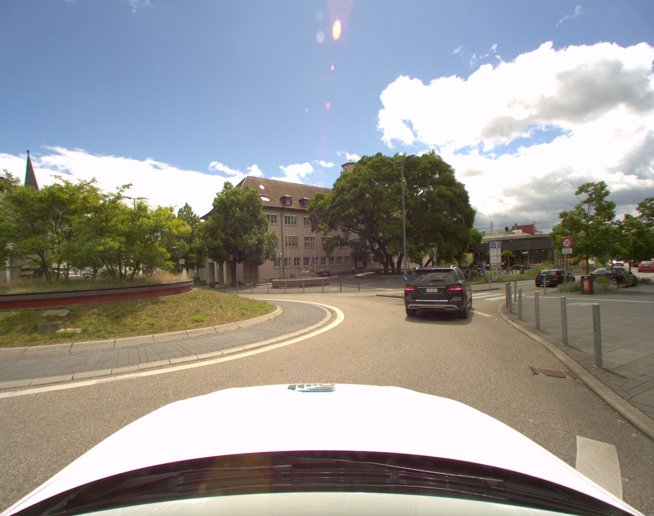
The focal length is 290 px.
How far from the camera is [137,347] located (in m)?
6.13

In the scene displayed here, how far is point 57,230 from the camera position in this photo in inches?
375

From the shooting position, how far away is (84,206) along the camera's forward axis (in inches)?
389

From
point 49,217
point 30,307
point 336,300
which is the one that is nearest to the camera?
point 30,307

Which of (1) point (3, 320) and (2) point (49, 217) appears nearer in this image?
(1) point (3, 320)

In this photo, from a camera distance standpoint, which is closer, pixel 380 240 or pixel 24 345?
pixel 24 345

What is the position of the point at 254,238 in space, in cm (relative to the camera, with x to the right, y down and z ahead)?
(-833, -216, 3267)

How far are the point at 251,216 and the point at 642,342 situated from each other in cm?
3294

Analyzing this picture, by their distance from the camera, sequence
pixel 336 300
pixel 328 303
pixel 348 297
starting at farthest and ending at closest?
1. pixel 348 297
2. pixel 336 300
3. pixel 328 303

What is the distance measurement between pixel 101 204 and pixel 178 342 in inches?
207

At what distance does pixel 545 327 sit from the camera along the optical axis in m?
7.66

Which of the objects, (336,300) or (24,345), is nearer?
(24,345)

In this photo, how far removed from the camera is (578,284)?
18.9 m

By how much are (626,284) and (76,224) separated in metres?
30.7

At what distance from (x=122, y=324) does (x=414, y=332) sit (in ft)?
24.5

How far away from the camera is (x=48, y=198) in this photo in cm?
895

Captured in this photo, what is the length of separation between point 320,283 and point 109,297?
2136 centimetres

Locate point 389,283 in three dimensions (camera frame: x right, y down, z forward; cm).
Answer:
(639, 269, 3135)

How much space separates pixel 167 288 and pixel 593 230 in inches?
1875

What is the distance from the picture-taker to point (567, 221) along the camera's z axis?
1948cm

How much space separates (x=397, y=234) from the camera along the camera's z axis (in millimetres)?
33601

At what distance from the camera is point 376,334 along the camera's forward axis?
289 inches

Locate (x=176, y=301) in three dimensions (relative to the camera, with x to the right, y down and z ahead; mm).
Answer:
(-4915, 1376, 9124)
